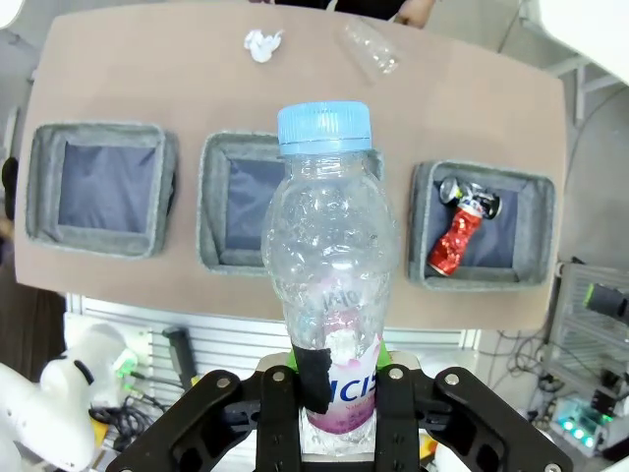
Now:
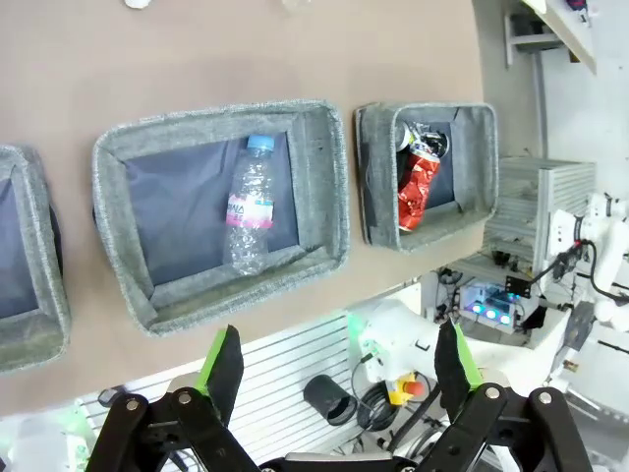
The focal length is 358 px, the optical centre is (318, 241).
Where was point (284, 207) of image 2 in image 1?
hidden
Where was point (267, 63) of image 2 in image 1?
hidden
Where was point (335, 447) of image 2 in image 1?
hidden
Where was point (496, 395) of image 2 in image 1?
on the gripper
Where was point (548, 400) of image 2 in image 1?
on the gripper
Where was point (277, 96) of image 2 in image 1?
hidden
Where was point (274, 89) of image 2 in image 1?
hidden
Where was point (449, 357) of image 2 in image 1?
on the gripper
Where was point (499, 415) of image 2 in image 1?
on the gripper
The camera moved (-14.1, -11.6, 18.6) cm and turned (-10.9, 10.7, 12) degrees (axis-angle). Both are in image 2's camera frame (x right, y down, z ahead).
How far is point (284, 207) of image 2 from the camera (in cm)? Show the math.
Match in image 1: hidden, so can't triangulate
Estimated depth ~ 38.9 cm
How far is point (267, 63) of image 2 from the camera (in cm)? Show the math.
Match in image 1: hidden, so can't triangulate
Estimated depth ~ 34.9 cm
